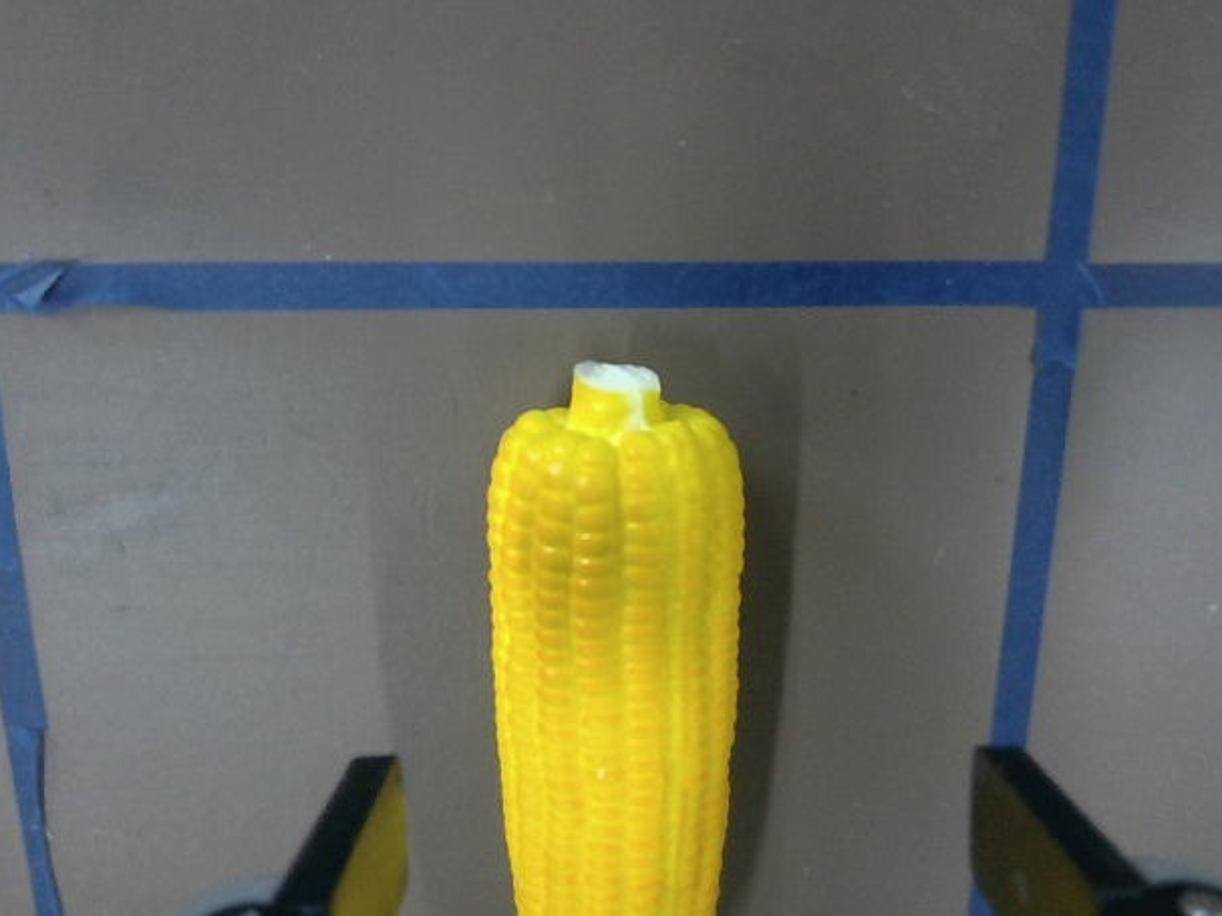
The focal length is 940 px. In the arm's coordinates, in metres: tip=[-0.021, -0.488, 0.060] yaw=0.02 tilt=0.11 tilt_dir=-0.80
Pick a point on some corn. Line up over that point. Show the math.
Corn: pixel (615, 498)
Going straight down, the gripper lands at: (667, 719)
Gap right in the picture ~ -0.009 m
Gap up in the picture ~ 0.044 m
Picture right, in the arm's axes = (cos(yaw), sin(yaw)) = (cos(0.02), sin(0.02)) = (1.000, 0.020)
Picture up, in the arm's axes = (-sin(yaw), cos(yaw)) = (-0.020, 1.000)
Move = gap right * picture right + gap up * picture up = -0.009 * (1.000, 0.020) + 0.044 * (-0.020, 1.000) = (-0.010, 0.044) m
Target = tip + move = (-0.021, -0.488) + (-0.010, 0.044) = (-0.031, -0.444) m
Distance to move = sqrt((-0.010)**2 + 0.044**2) = 0.045 m
Lined up to begin with (within 0.02 m)? 0.045 >= 0.02, so no
